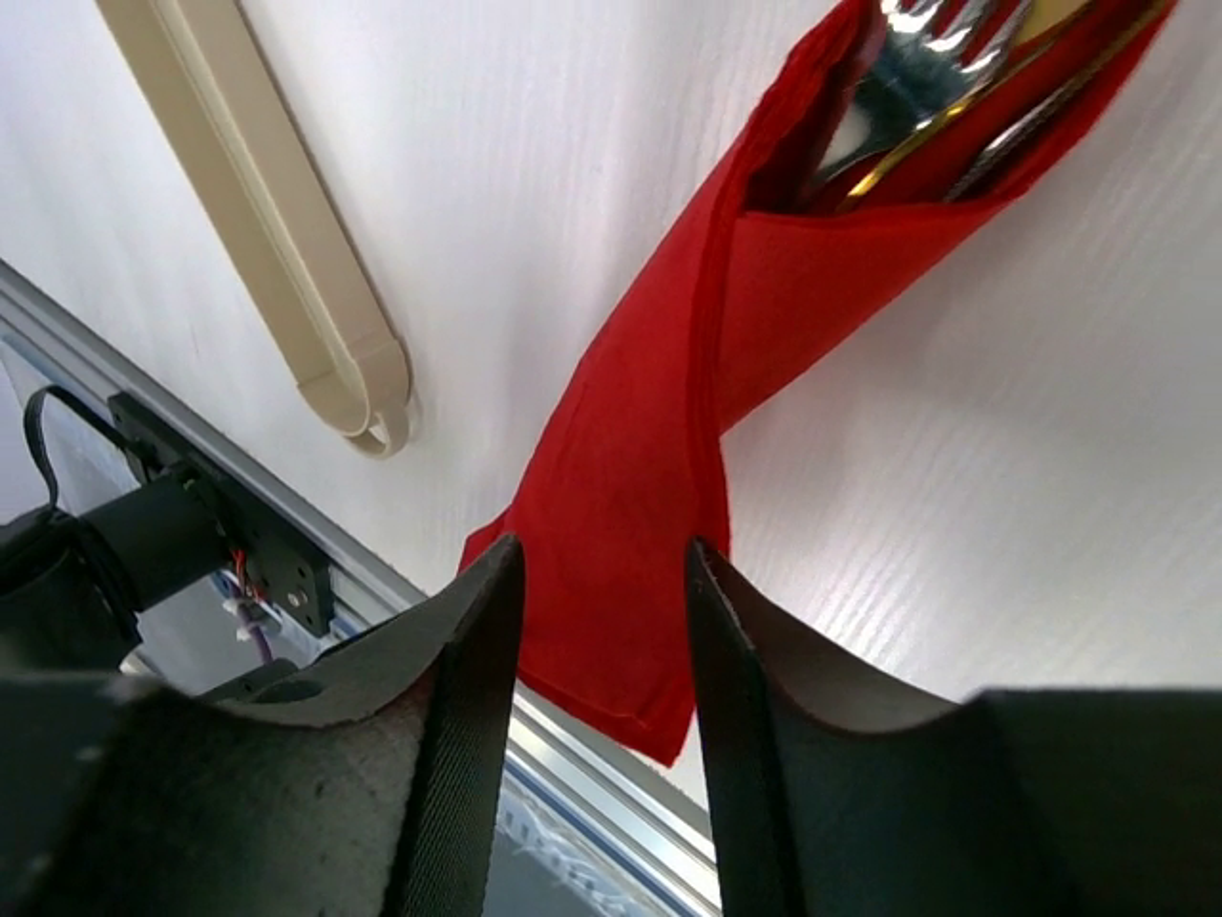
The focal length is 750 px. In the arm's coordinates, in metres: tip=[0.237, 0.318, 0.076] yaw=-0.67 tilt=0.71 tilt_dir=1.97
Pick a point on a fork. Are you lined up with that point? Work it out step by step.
Fork: pixel (923, 75)
Spot straight below the gripper: (628, 525)
Error right in the image ≈ 0.030 m
Error up in the image ≈ 0.083 m
Image right, in the arm's axes = (cos(yaw), sin(yaw)) = (cos(-0.67), sin(-0.67)) = (0.784, -0.621)
Image up, in the arm's axes = (-sin(yaw), cos(yaw)) = (0.621, 0.784)
Move = error right × image right + error up × image up = 0.030 × (0.784, -0.621) + 0.083 × (0.621, 0.784) = (0.075, 0.046) m
Target = tip + move = (0.237, 0.318) + (0.075, 0.046) = (0.312, 0.364) m
Distance to move = √(0.075² + 0.046²) = 0.088 m
Lined up (within 0.02 m)? 0.088 ≥ 0.02, so no
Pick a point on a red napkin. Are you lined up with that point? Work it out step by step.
Red napkin: pixel (749, 291)
Spot straight below the gripper: (628, 525)
Error right in the image ≈ 0.016 m
Error up in the image ≈ 0.050 m
Image right, in the arm's axes = (cos(yaw), sin(yaw)) = (cos(-0.67), sin(-0.67)) = (0.784, -0.621)
Image up, in the arm's axes = (-sin(yaw), cos(yaw)) = (0.621, 0.784)
Move = error right × image right + error up × image up = 0.016 × (0.784, -0.621) + 0.050 × (0.621, 0.784) = (0.044, 0.029) m
Target = tip + move = (0.237, 0.318) + (0.044, 0.029) = (0.281, 0.347) m
Distance to move = √(0.044² + 0.029²) = 0.053 m
Lined up (within 0.02 m)? 0.053 ≥ 0.02, so no
